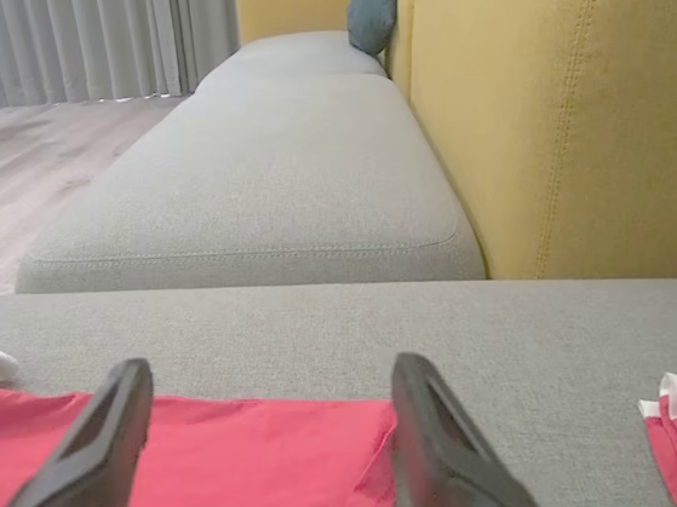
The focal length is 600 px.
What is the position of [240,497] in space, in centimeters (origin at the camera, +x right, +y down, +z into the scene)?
(-4.5, 11.4, 26.4)

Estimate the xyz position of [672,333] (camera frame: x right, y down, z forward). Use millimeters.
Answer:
(213, 53, 406)

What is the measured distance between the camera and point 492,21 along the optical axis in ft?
2.446

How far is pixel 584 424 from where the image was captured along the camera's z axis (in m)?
0.315

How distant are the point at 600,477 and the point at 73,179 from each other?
2.222 m

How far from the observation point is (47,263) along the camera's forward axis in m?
0.669

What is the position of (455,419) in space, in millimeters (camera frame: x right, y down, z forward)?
(18, 26, 93)

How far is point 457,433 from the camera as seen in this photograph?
0.091 m

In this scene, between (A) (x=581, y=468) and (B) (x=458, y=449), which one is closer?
(B) (x=458, y=449)

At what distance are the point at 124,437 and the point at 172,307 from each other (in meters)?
0.386

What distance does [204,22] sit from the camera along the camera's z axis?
3.617 meters

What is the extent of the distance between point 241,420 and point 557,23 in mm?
445

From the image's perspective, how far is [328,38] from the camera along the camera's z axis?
2.466 m

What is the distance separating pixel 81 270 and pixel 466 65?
573 millimetres

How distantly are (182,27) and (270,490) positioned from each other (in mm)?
3755

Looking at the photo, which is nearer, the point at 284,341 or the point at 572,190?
the point at 284,341

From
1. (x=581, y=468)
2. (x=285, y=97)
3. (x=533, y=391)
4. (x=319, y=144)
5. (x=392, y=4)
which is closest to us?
(x=581, y=468)

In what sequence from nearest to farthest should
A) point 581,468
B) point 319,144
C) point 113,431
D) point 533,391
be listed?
point 113,431 < point 581,468 < point 533,391 < point 319,144

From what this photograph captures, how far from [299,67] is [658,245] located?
4.415 ft

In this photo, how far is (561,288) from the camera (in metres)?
0.489

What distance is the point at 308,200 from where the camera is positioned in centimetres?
73.1

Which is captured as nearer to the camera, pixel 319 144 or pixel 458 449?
pixel 458 449

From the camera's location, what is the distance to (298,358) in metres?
0.373
